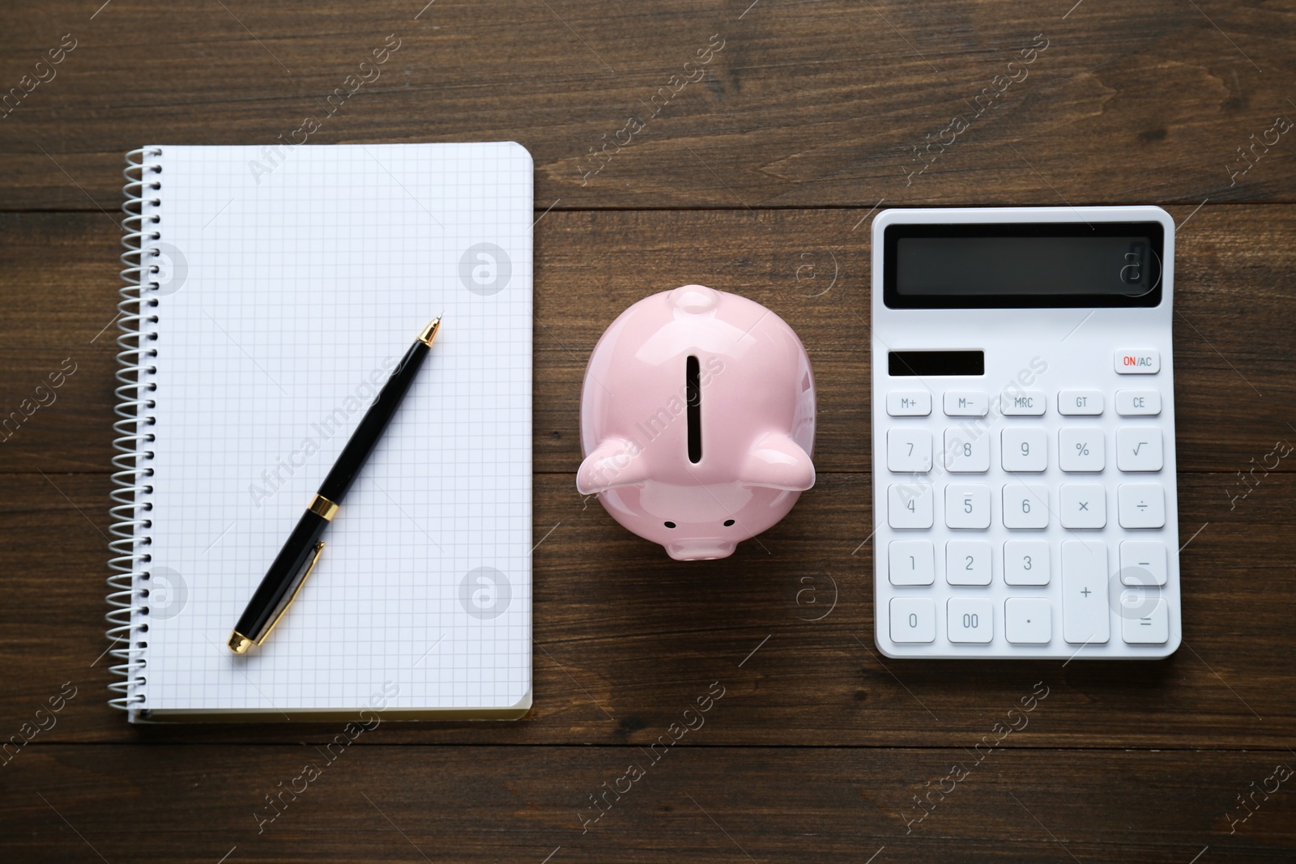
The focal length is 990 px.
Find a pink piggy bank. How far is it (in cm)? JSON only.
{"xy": [697, 420], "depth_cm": 28.3}
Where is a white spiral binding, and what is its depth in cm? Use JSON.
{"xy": [135, 434], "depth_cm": 36.9}
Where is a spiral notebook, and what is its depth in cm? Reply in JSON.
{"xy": [284, 407], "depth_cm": 36.7}
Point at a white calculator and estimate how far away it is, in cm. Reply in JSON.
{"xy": [1024, 433], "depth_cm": 35.2}
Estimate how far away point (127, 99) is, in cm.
37.9
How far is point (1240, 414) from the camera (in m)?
0.364
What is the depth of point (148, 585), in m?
0.362
